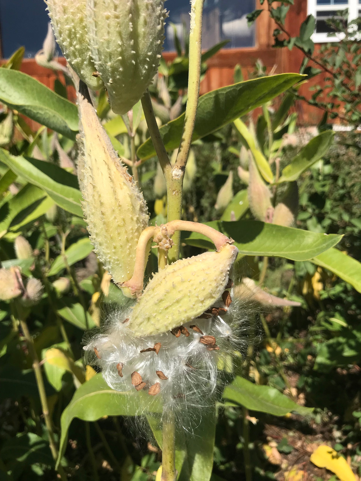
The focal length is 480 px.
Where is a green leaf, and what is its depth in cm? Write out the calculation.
Position in the image: (222, 108)
Edges: (137, 151), (296, 73)
Size in pixels = √((296 − 137)² + (151 − 73)²) = 177 px
Physical size ≈ 9.8 cm
Distance = focal length × physical size / size in pixels = 480 × 9.8 / 177 = 26.6 cm
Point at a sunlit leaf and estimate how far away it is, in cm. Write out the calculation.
Position in the image: (261, 398)
Edges: (226, 387), (310, 412)
Size in pixels = √((310 − 226)² + (412 − 387)²) = 88 px
Physical size ≈ 5.3 cm
Distance = focal length × physical size / size in pixels = 480 × 5.3 / 88 = 28.9 cm
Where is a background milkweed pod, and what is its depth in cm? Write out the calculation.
Position in the image: (108, 199)
Edges: (81, 82), (130, 296)
Size in pixels = √((130 − 81)² + (296 − 82)²) = 220 px
Physical size ≈ 9.3 cm
Distance = focal length × physical size / size in pixels = 480 × 9.3 / 220 = 20.3 cm
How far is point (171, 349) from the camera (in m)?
0.226
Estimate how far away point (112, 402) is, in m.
0.290
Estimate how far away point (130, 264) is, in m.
0.210
